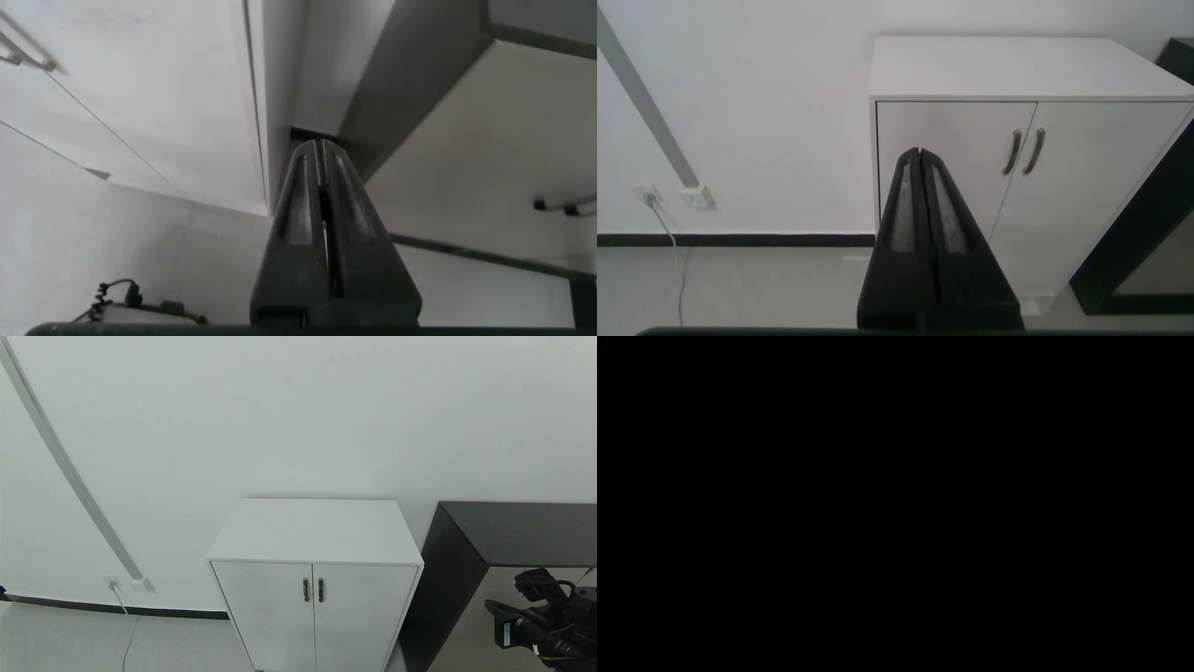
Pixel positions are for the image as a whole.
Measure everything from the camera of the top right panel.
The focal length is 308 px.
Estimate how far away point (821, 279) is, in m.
1.04
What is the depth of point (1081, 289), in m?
0.96
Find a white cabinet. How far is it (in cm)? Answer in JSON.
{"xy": [1007, 69], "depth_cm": 51.8}
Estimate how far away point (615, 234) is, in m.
1.07
